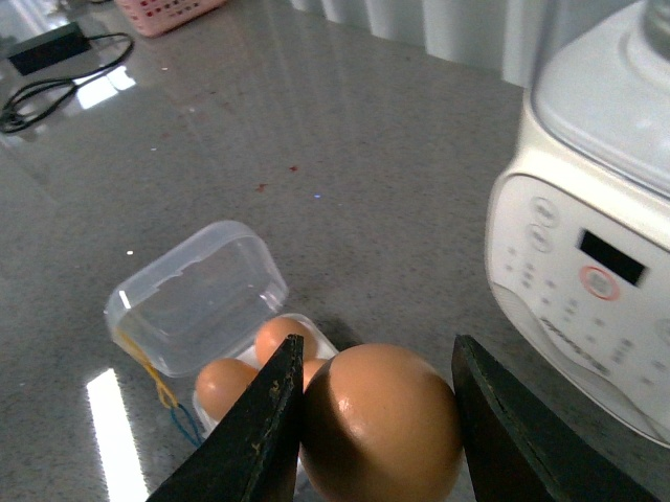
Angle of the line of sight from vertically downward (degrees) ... 43
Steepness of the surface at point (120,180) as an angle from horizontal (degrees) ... 0
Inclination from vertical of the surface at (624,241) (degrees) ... 2
